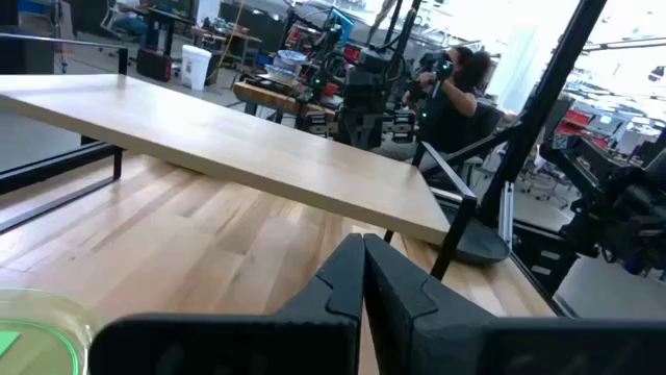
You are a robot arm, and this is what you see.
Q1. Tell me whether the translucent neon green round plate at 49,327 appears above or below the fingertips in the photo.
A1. Below.

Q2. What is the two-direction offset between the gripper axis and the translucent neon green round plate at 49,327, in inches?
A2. 9.0 inches to the left, then 5.1 inches down.

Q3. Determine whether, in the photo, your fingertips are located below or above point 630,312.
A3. Above.

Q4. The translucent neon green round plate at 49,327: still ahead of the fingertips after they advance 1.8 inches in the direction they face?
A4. Yes.

